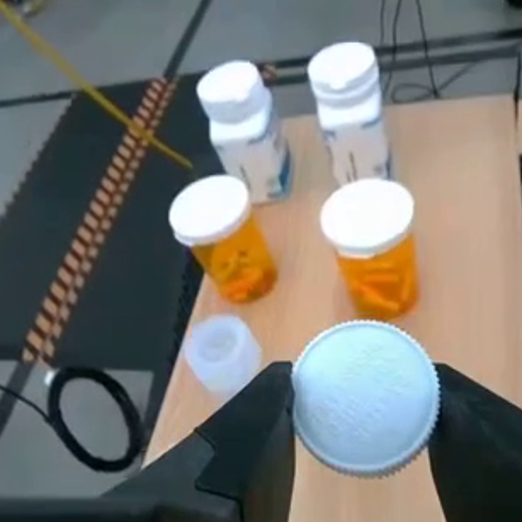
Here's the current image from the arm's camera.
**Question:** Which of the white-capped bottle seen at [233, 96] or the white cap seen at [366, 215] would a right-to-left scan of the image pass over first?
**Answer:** the white cap

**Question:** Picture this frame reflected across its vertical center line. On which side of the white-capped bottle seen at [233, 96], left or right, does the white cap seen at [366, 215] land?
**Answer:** left

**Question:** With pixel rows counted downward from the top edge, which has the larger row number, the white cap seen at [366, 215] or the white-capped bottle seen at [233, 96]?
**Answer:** the white cap

